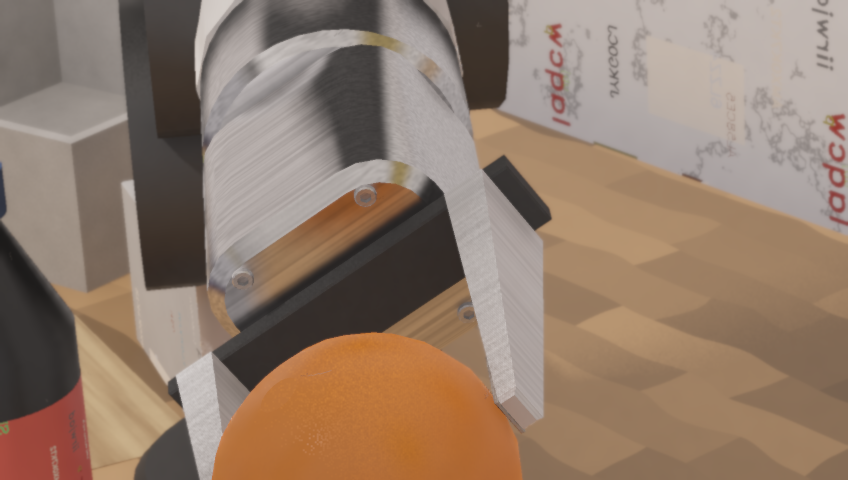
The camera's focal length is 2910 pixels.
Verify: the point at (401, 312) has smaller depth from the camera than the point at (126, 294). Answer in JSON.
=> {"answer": true}
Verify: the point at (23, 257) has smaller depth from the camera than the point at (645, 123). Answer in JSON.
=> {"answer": true}
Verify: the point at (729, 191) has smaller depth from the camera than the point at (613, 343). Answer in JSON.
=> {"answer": false}
